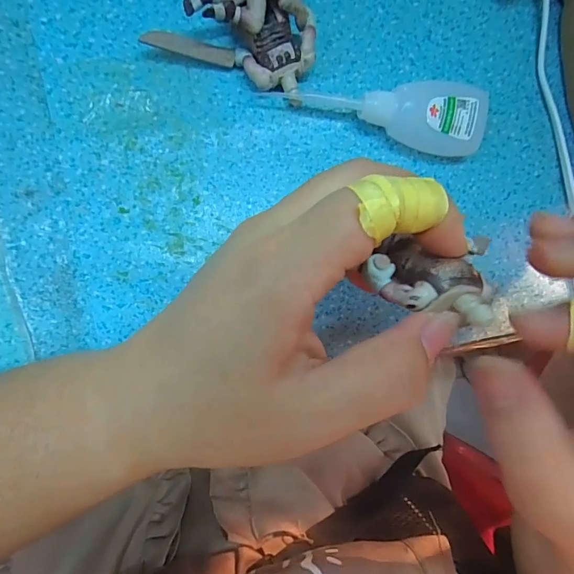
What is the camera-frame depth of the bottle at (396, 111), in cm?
20.7
